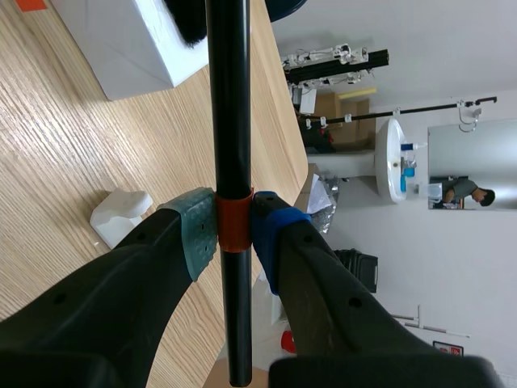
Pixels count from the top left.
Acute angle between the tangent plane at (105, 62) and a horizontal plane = 89°
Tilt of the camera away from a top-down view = 60°
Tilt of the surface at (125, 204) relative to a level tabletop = 88°
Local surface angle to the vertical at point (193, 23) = 77°
